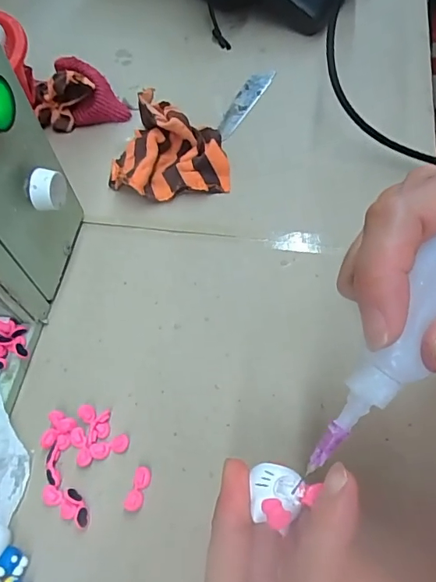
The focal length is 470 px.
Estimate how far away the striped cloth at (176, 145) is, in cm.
39.7
